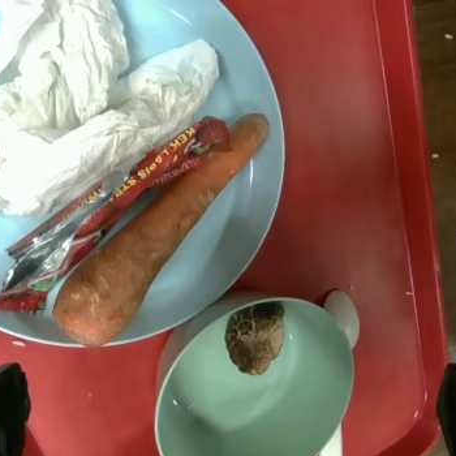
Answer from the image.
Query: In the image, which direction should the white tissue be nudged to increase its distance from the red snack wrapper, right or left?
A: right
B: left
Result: B
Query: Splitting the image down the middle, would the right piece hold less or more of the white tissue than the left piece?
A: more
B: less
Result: B
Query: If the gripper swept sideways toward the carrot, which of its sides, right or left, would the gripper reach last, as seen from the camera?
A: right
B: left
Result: B
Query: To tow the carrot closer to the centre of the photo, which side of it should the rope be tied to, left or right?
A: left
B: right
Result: B
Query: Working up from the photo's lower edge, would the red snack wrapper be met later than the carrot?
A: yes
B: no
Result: A
